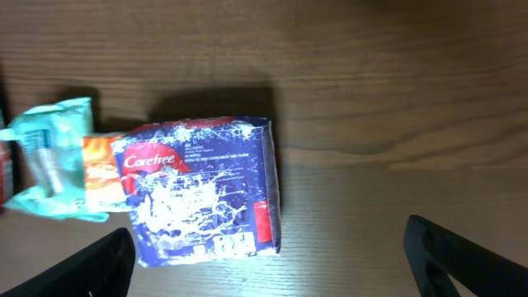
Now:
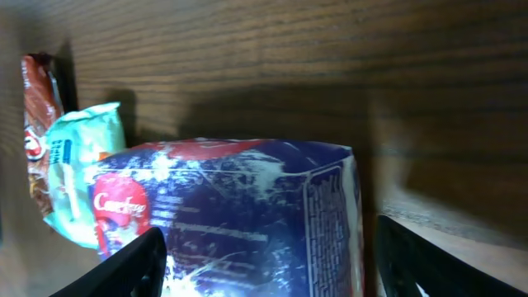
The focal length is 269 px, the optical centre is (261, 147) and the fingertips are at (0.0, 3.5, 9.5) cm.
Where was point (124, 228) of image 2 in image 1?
[156, 173]
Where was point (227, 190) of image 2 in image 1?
[228, 138]
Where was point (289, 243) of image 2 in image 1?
[257, 154]
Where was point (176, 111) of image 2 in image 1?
[146, 103]
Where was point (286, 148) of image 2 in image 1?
[247, 119]
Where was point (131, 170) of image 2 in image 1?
[158, 138]
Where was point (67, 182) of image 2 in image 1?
[46, 165]
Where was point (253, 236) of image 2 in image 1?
[242, 155]
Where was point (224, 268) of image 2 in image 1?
[229, 172]
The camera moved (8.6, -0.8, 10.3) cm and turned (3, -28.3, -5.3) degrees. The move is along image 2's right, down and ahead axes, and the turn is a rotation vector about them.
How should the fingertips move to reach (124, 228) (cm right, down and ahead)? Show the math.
Match in image 1: (156, 173)
Lens distortion: small
Corrected for the turn = (156, 173) rotated by (-3, 28.3, 5.3) degrees = (291, 182)
Parallax in x = 291 - 124 = 167 px
Pixels from centre = 291 - 261 = 30 px
Depth = (focal length · move right - pixels from centre · move ahead) / parallax = (269 · 8.6 - 30 · 10.3) / 167 = (2313.4 - 309) / 167 = 2004.4 / 167 = 12.0 cm
Right of the camera = (x - centre x) · depth / focal length = (124 - 261) · 12.0 / 269 = -6.1 cm
Down from the camera = (y - centre y) · depth / focal length = (228 - 147) · 12.0 / 269 = 3.6 cm
Offset = (right, down, depth) - fingertips = (-6.1, 3.6, 12.0) - (0.0, 3.5, 9.5) = (-6.1, 0.1, 2.5) cm
If I closed now, would that point be between the fingertips? no
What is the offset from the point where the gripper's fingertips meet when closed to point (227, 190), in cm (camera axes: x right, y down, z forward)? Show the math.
Match in image 1: (228, 138)
Lens distortion: small
Corrected for the turn = (228, 138) rotated by (-3, 28.3, 5.3) degrees = (366, 156)
Parallax in x = 366 - 227 = 139 px
Pixels from centre = 366 - 261 = 105 px
Depth = (focal length · move right - pixels from centre · move ahead) / parallax = (269 · 8.6 - 105 · 10.3) / 139 = (2313.4 - 1081.5) / 139 = 1231.9 / 139 = 8.9 cm
Right of the camera = (x - centre x) · depth / focal length = (227 - 261) · 8.9 / 269 = -1.1 cm
Down from the camera = (y - centre y) · depth / focal length = (190 - 147) · 8.9 / 269 = 1.4 cm
Offset = (right, down, depth) - fingertips = (-1.1, 1.4, 8.9) - (0.0, 3.5, 9.5) = (-1.1, -2.1, -0.6) cm
If I closed now, would that point be between the fingertips? no
